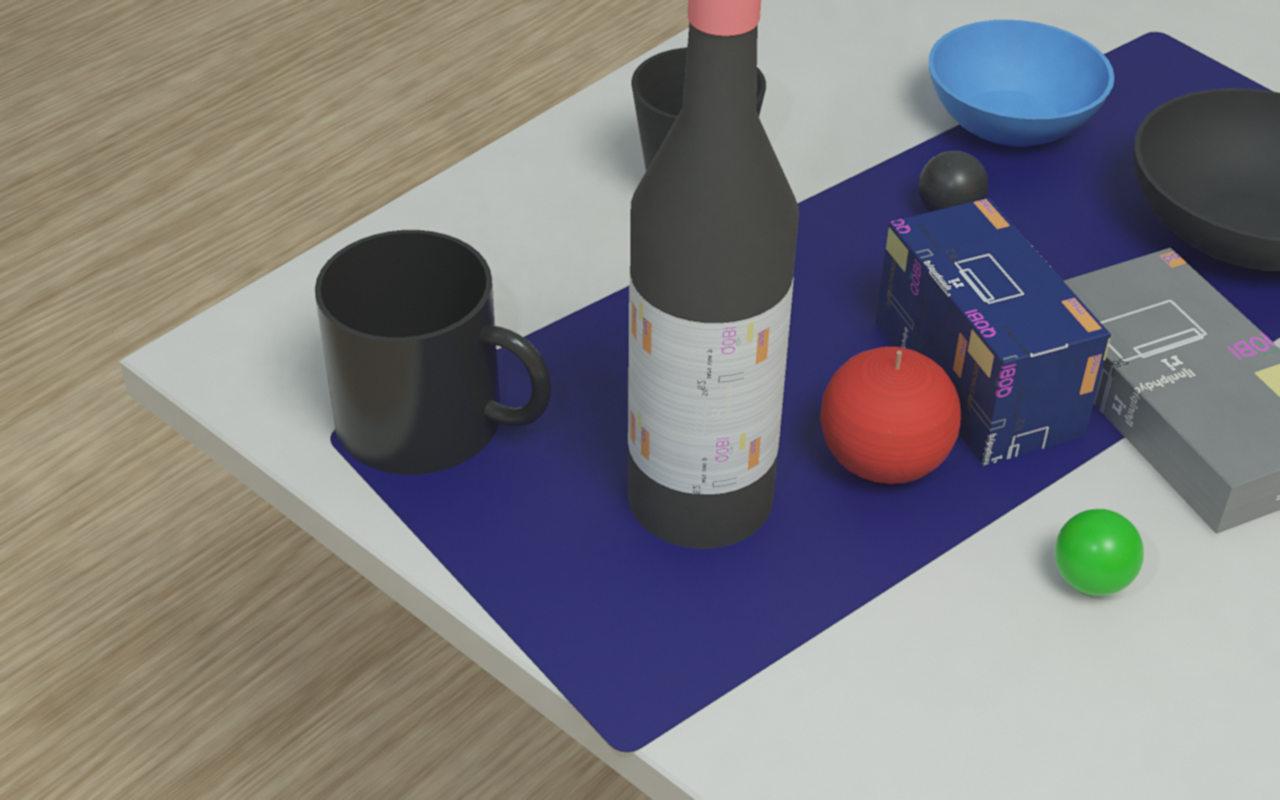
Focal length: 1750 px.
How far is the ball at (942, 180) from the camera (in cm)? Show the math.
Physical size ≈ 4.1 cm
Edges: (918, 186), (984, 170)
Size in pixels = sqrt((984 - 918)^2 + (186 - 170)^2) = 68 px
Depth = focal length * physical size / size in pixels = 1750 * 4.1 / 68 = 105.5 cm
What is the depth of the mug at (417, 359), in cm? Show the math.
Physical size ≈ 12.9 cm
Edges: (351, 244), (473, 456)
Size in pixels = sqrt((473 - 351)^2 + (456 - 244)^2) = 245 px
Depth = focal length * physical size / size in pixels = 1750 * 12.9 / 245 = 92.1 cm
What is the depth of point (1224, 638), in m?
0.85
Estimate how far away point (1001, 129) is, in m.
1.11
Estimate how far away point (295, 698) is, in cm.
169.4
